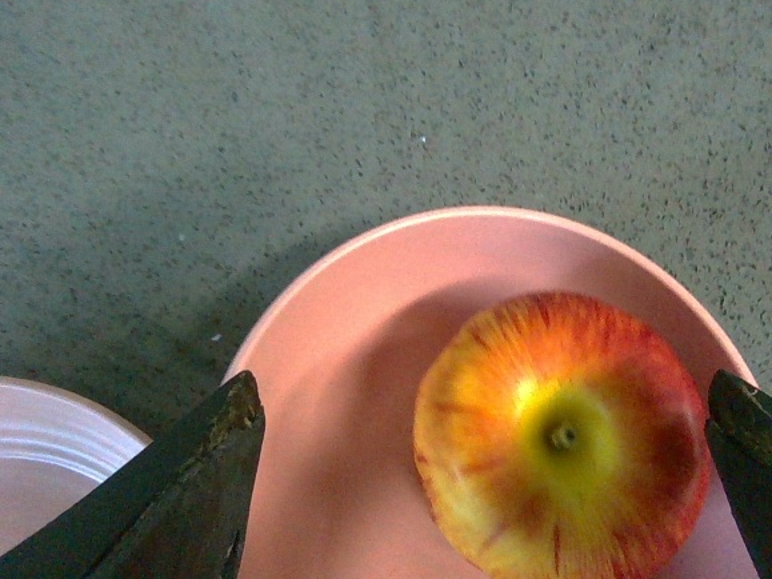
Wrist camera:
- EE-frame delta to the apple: Right: 2 cm, then down: 2 cm, then back: 0 cm.
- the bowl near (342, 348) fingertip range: 6 cm.
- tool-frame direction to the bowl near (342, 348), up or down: Down.
